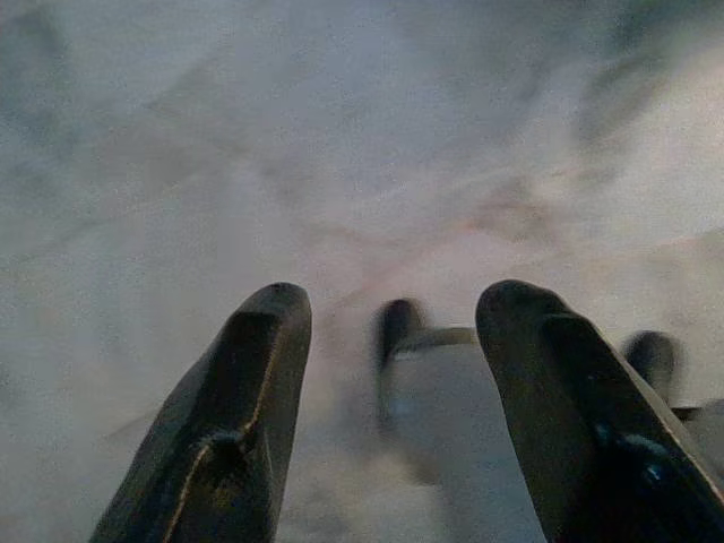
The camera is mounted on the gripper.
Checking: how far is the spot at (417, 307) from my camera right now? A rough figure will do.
0.63 m.
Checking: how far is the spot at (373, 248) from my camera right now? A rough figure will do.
0.63 m.
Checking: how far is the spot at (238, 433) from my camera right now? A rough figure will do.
0.06 m.
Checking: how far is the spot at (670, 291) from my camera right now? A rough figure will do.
0.63 m.
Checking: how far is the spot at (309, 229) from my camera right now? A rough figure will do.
0.63 m.
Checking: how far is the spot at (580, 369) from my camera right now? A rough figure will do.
0.07 m.
